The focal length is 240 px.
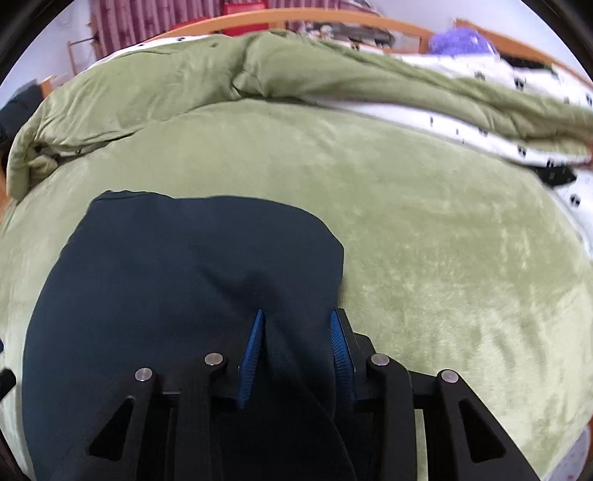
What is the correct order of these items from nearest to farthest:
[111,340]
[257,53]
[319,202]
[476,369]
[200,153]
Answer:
[111,340]
[476,369]
[319,202]
[200,153]
[257,53]

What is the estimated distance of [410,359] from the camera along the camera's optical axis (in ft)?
0.436

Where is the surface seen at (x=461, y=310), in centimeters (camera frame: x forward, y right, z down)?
(15.0, 13.2, 5.4)

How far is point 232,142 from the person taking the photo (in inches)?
12.86

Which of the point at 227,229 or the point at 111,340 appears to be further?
the point at 227,229

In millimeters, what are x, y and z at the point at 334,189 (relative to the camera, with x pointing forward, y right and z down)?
(243, 40, -54)

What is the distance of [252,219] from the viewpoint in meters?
0.161

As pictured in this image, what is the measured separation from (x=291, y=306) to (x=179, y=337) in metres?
0.061

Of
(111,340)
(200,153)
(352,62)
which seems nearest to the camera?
(111,340)

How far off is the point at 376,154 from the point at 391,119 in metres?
0.140

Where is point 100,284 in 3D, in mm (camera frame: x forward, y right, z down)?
(117, -133, 27)

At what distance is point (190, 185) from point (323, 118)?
24.3 centimetres

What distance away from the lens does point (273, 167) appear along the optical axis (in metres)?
0.276

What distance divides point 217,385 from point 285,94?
19.56 inches

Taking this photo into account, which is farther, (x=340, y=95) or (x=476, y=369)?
(x=340, y=95)

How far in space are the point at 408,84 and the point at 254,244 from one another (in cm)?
41.7

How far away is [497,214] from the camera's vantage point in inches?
8.66

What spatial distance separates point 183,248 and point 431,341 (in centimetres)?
18.3

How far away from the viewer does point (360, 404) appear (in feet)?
0.186

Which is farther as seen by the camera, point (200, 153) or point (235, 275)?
point (200, 153)

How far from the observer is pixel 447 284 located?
0.167 m

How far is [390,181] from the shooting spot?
0.824 feet

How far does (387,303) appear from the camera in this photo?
0.161 meters
